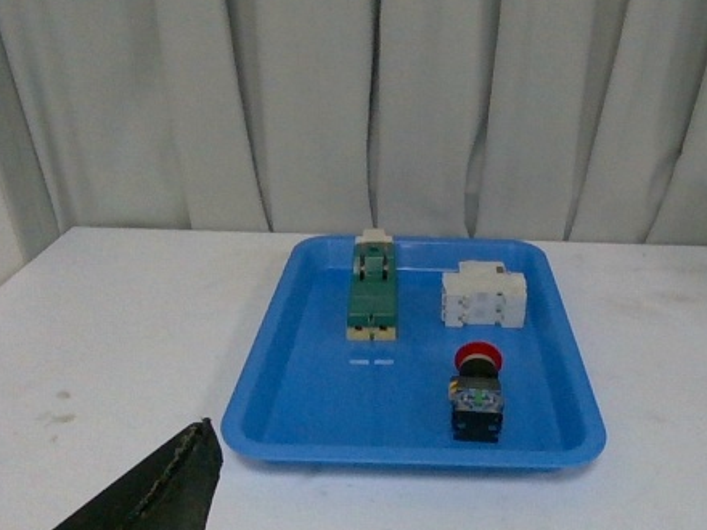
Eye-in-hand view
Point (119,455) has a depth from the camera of 0.47 metres.
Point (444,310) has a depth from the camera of 0.58 metres.
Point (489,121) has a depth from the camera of 0.67 metres.
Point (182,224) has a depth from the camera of 0.79 metres.
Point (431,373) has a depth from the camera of 0.53 metres.
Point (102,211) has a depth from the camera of 0.80 metres.
